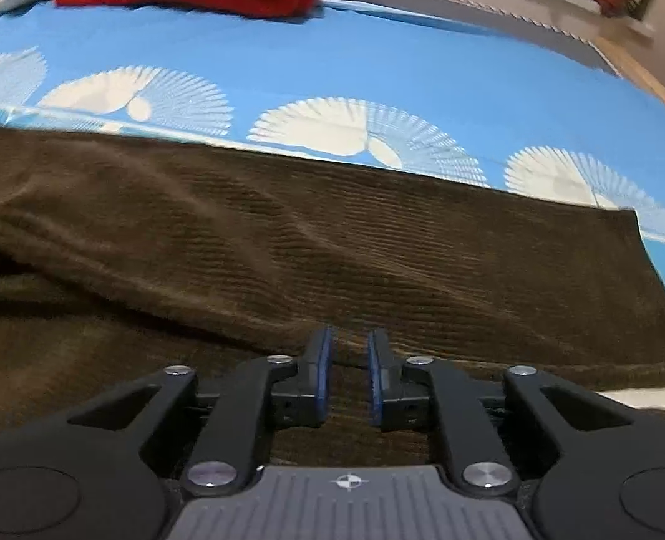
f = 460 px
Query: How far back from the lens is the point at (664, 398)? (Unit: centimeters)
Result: 32.0 cm.
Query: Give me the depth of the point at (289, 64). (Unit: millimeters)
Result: 651 mm.
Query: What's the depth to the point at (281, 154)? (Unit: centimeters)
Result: 48.3 cm.
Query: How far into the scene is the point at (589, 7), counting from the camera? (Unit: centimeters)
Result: 104.0 cm.
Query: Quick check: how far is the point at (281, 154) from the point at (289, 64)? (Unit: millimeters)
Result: 249 mm.
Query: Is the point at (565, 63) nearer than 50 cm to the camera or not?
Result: No.
